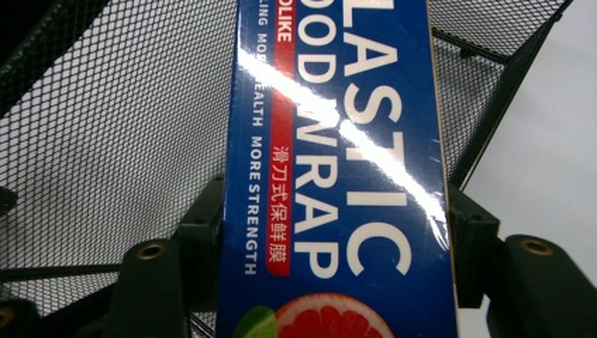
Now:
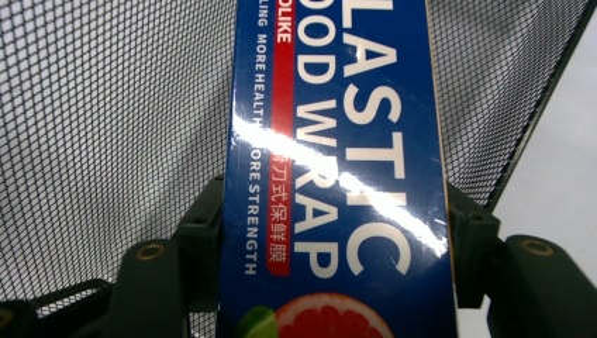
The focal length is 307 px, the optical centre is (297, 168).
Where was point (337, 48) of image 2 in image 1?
moved
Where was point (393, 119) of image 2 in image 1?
moved
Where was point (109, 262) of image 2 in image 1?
hidden
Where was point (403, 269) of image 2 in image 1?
moved
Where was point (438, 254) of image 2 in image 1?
moved
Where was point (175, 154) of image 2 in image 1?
[206, 169]
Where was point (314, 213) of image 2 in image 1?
moved
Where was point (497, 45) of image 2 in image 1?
[469, 105]
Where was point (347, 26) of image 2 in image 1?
moved
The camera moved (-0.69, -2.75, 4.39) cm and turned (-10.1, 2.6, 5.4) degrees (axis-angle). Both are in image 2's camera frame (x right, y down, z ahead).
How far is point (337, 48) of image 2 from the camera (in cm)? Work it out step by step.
In image 1: it moved, so can't triangulate
Depth ≈ 6.8 cm
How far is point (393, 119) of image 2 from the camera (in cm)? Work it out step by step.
In image 1: it moved, so can't triangulate
Depth ≈ 6.5 cm
